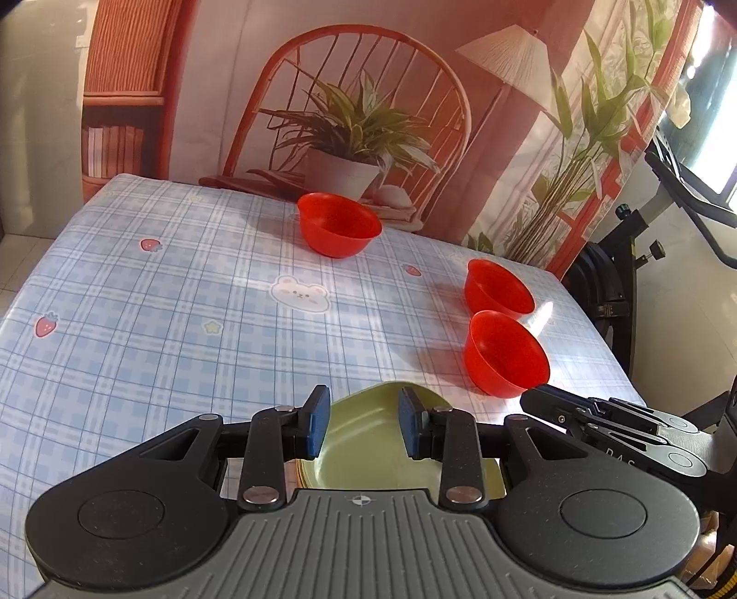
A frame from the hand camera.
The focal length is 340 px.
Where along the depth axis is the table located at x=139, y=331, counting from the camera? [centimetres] 26.5 cm.
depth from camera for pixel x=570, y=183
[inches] 26.7 in.
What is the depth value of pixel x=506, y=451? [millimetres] 83 mm.
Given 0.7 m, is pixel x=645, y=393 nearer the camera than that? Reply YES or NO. NO.
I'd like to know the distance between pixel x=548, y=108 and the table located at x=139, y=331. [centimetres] 77.9 cm.
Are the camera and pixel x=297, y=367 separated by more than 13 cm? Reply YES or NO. YES.
